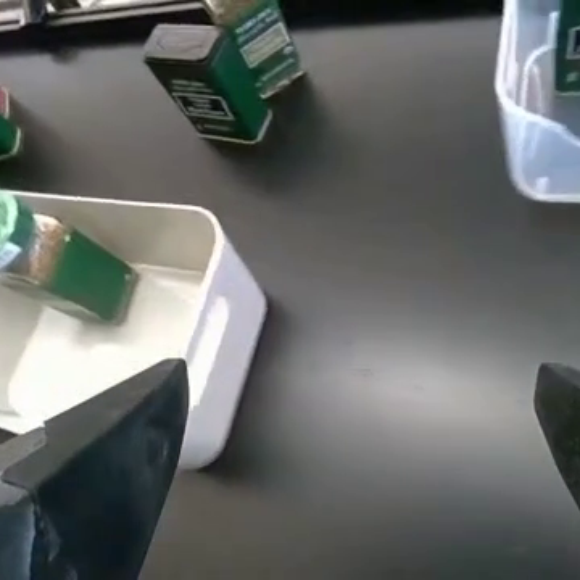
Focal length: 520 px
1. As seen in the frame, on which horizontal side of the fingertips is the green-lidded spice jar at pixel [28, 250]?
left
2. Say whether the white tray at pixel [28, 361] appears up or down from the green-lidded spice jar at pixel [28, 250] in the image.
down
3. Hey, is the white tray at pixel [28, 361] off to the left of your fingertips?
yes
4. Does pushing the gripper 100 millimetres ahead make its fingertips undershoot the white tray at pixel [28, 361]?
yes
